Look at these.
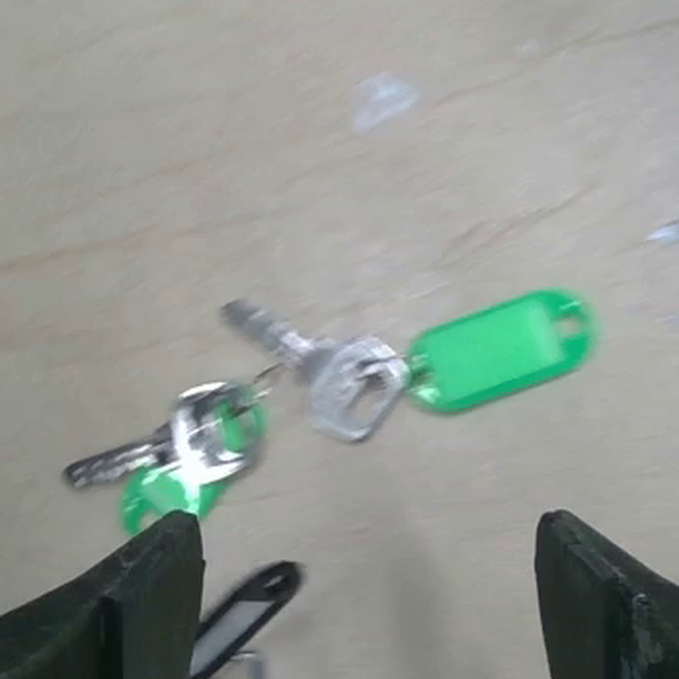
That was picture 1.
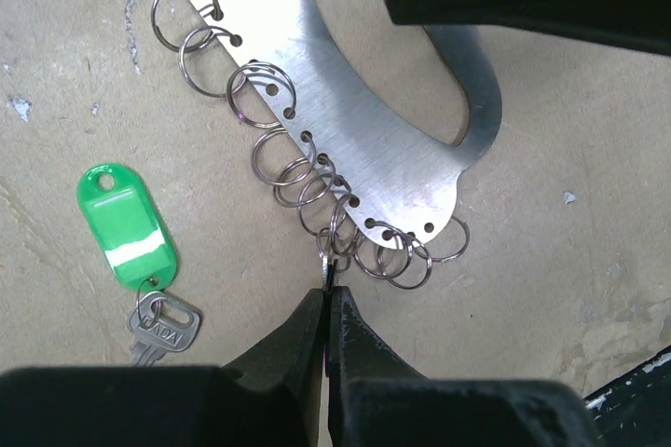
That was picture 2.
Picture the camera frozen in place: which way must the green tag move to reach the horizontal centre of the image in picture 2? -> right
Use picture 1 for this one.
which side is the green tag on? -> right
